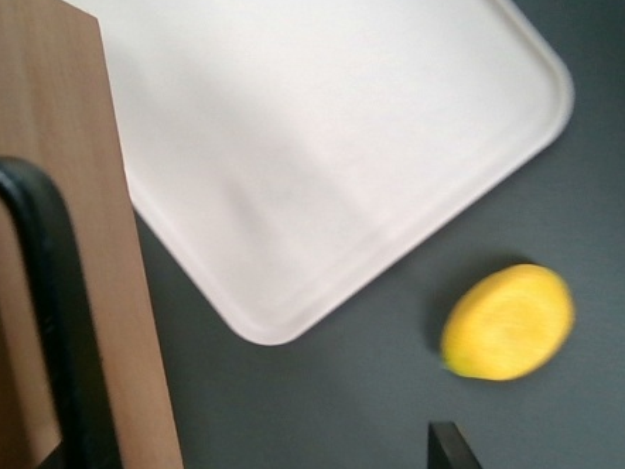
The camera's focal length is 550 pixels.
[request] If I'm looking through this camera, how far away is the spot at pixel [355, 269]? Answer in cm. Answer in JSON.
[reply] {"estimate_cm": 37.4}
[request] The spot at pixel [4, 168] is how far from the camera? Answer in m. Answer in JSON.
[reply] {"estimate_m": 0.119}
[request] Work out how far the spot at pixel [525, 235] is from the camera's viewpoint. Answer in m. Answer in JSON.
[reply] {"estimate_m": 0.355}
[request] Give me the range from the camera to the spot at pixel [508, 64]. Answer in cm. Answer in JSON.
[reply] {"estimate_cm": 34.3}
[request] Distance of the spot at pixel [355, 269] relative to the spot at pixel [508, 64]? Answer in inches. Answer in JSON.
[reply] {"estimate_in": 6.4}
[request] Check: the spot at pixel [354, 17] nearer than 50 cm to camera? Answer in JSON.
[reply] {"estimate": true}
